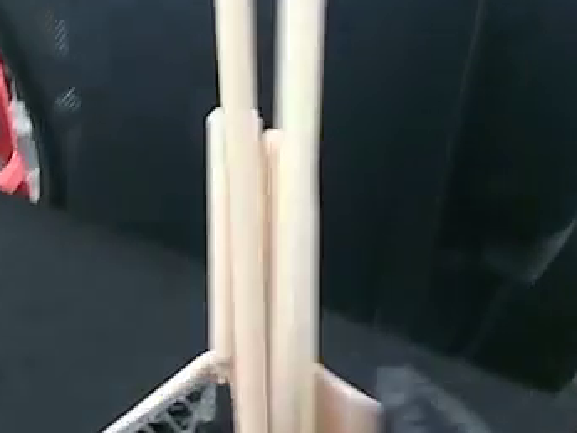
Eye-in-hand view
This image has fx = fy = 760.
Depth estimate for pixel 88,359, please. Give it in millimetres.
Estimated at 384 mm.
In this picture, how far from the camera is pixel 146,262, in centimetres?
Its depth is about 45.5 cm.
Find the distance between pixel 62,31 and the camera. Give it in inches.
Its depth is about 24.8 in.
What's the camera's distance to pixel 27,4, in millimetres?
631 mm.
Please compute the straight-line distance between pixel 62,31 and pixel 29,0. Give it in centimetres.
Looks like 3.5 cm.
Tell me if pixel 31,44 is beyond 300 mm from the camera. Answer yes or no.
yes
